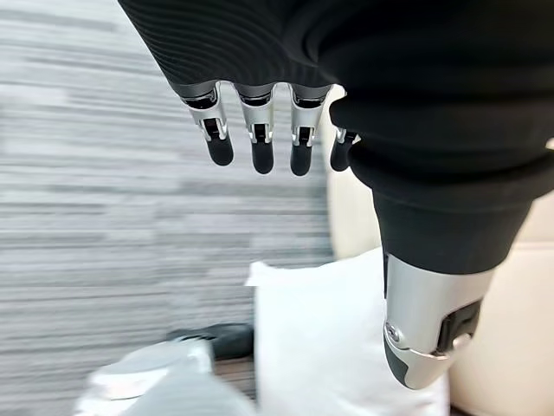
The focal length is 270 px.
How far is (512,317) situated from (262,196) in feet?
1.607

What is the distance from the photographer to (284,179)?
2.184ft

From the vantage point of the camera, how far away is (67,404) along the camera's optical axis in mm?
480

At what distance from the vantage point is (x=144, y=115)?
0.609m

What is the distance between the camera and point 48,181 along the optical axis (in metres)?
0.539

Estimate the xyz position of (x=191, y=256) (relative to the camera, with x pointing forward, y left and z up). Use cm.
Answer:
(57.9, 19.5, -7.1)

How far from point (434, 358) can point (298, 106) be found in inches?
5.06

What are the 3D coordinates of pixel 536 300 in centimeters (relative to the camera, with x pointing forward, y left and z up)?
(29.0, -27.4, -8.4)

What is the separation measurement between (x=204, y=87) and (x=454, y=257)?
0.104 meters

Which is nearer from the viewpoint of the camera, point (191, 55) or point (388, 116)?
point (388, 116)

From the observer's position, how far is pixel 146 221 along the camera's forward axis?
0.569 meters

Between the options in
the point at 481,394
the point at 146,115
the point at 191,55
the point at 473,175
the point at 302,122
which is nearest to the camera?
the point at 473,175

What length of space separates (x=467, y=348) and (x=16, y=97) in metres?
0.887

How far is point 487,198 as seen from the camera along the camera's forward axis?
4.9 cm

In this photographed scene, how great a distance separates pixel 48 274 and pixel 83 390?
0.733 ft

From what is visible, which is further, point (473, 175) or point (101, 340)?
point (101, 340)

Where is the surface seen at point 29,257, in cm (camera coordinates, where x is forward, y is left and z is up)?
(50.7, 47.6, -6.5)

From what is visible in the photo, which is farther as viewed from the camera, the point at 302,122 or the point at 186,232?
the point at 186,232

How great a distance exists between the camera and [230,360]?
557 millimetres

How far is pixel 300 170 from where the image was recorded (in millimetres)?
205

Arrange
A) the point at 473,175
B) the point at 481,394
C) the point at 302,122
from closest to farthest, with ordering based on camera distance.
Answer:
the point at 473,175 < the point at 302,122 < the point at 481,394

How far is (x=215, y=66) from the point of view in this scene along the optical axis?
3.18 inches

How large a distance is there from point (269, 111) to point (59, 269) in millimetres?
573
